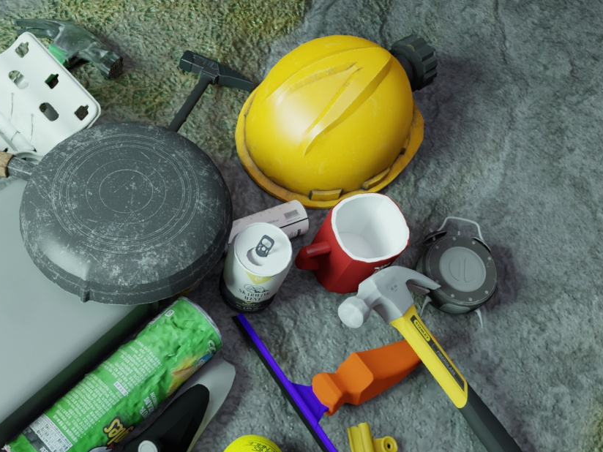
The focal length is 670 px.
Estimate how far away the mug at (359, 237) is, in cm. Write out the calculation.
Edge pixels: (390, 198), (324, 287)
Actual size ≈ 12.2 cm
Size in the image = √((390 − 324)² + (287 − 198)²) = 111 px
Distance = focal length × actual size ÷ size in the image = 670 × 12.2 ÷ 111 = 73.6 cm
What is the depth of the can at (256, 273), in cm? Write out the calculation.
Edge pixels: (256, 222), (256, 312)
Actual size ≈ 9.3 cm
Size in the image = 312 − 222 = 90 px
Distance = focal length × actual size ÷ size in the image = 670 × 9.3 ÷ 90 = 69.2 cm
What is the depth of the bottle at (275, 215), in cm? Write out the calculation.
Edge pixels: (227, 243), (307, 215)
Actual size ≈ 9.6 cm
Size in the image = √((307 − 227)² + (243 − 215)²) = 85 px
Distance = focal length × actual size ÷ size in the image = 670 × 9.6 ÷ 85 = 75.7 cm
